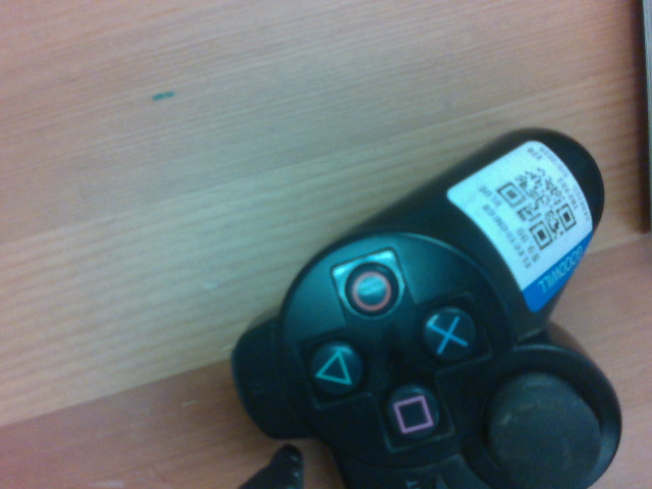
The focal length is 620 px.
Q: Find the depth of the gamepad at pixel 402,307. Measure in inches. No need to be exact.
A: ~5 inches.
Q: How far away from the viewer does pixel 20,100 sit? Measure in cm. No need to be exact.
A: ~16 centimetres.
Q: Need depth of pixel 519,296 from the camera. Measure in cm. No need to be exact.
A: ~12 centimetres.
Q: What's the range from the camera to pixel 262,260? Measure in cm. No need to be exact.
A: ~16 centimetres.
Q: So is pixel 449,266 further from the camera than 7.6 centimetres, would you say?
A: Yes.
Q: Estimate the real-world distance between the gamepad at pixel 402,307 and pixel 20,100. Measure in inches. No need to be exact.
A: ~4 inches.
